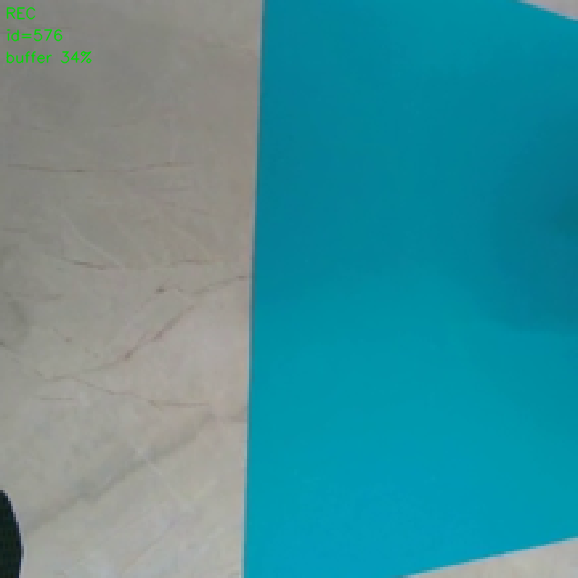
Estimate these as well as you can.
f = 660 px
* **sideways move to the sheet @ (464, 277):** Right: 45 millimetres
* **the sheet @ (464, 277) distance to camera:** 219 millimetres
